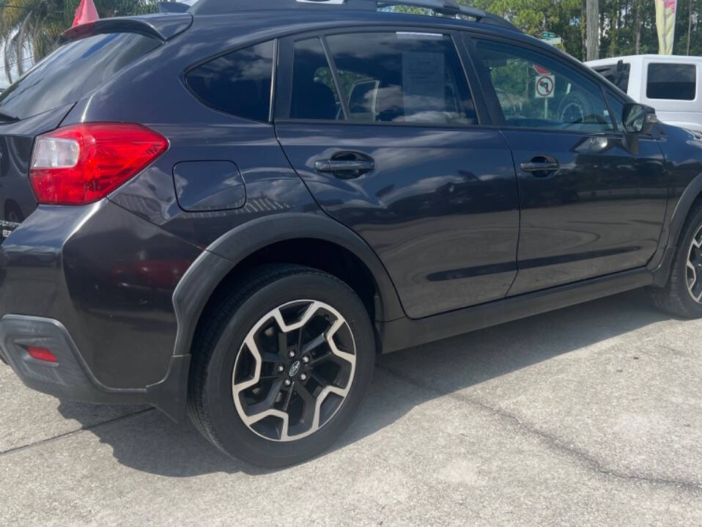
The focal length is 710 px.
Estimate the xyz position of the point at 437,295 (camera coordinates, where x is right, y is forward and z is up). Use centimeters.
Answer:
(37, 308, -14)

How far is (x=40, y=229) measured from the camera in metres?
2.32

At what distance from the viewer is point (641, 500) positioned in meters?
2.42

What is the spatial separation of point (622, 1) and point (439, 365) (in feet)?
151

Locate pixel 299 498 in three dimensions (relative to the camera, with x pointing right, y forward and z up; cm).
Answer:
(-18, 253, -83)

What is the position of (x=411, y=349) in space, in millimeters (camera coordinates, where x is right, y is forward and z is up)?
(341, 3999, -482)

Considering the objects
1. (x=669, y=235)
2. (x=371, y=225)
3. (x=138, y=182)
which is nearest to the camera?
(x=138, y=182)

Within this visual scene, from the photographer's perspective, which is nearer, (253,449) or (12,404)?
(253,449)

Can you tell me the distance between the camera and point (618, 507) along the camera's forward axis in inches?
94.0

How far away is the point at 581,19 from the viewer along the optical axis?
38.6 meters

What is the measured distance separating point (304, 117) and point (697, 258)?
2855 millimetres

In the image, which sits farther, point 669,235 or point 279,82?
point 669,235

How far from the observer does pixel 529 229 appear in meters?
3.32

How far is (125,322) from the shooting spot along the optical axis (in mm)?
2334

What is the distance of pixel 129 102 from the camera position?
2.40 m

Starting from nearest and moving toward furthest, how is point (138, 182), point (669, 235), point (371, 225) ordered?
1. point (138, 182)
2. point (371, 225)
3. point (669, 235)

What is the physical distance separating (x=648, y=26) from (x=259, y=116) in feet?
164

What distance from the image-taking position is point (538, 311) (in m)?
3.54

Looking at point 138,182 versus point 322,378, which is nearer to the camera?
point 138,182

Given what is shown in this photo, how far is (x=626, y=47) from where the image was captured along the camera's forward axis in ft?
154

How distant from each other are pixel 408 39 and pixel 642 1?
46910mm

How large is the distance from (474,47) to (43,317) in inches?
86.9

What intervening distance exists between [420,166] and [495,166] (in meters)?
0.44
